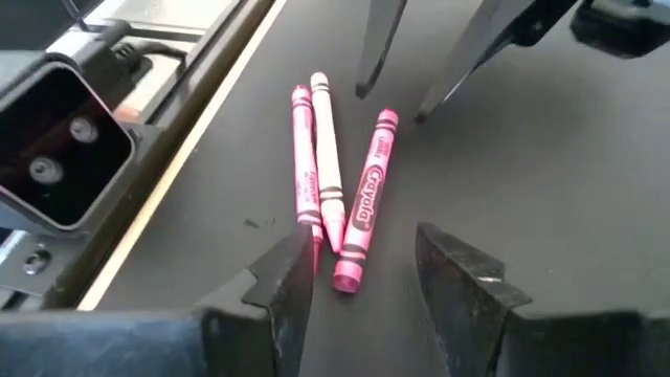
The gap between the jaw tips and the magenta crayon at column 350, row 265 is about 8 mm.
The end effector points straight at the pink-red crayon at column 308, row 211 after shifting 20 mm left and 6 mm up.
Along the gripper's pointing direction, the pink-red crayon at column 308, row 211 lies ahead of the fingertips by 15 mm.
